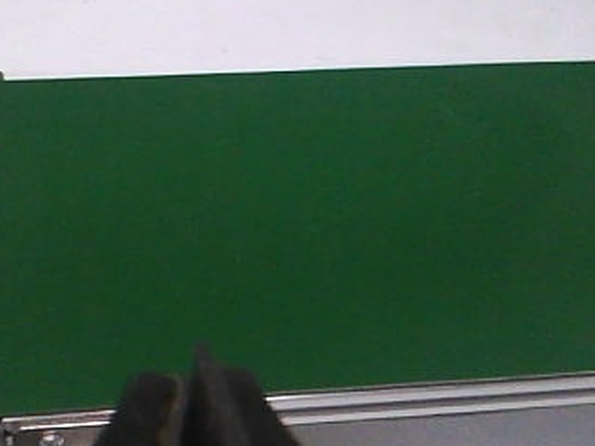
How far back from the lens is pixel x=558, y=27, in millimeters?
547
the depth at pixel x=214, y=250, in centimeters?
33.1
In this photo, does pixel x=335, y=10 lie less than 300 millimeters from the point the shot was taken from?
No.
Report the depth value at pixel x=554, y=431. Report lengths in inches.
15.1
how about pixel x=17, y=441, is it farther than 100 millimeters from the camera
Yes.
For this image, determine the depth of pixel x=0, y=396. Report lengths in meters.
0.282
